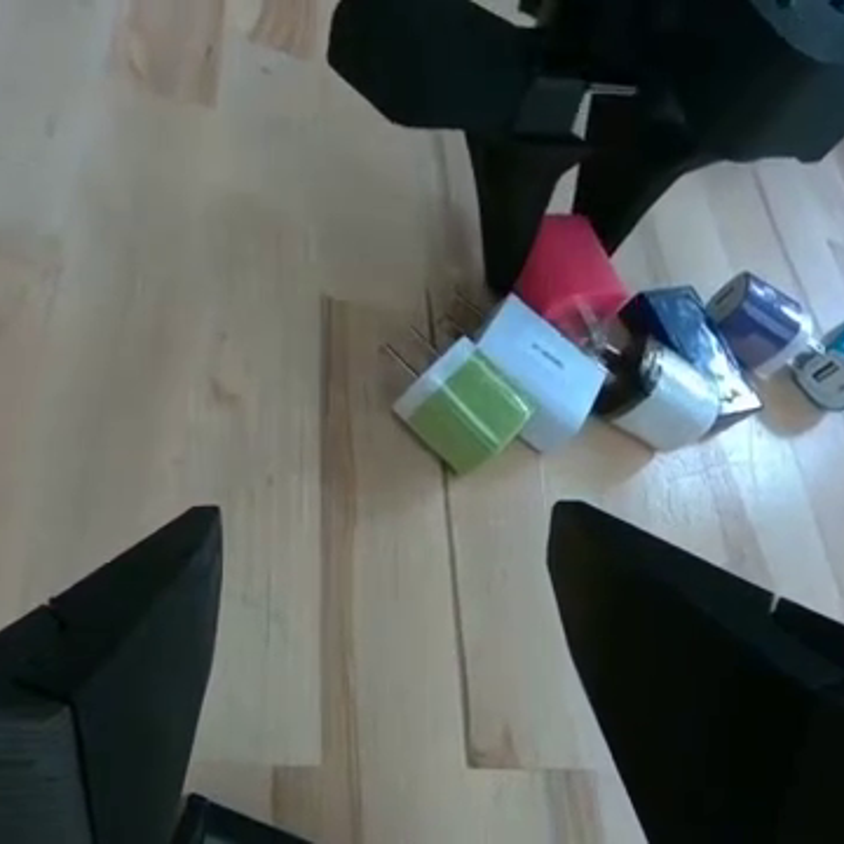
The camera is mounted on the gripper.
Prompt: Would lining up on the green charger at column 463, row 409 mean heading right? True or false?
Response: True.

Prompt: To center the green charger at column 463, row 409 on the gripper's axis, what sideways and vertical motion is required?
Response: Go 30mm right and 26mm down.

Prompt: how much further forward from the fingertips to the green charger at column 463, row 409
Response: 129mm in the pointing direction.

